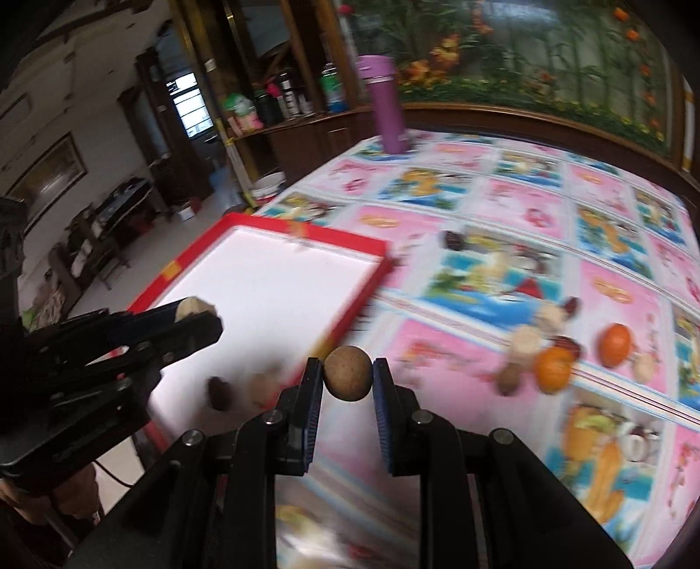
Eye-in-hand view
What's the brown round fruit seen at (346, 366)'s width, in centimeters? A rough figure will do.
~2 cm.
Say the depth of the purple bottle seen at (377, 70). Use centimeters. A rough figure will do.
~37 cm.
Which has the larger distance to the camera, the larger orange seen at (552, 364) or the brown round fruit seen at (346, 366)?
The larger orange.
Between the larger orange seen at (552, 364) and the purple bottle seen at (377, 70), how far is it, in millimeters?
~527 mm.
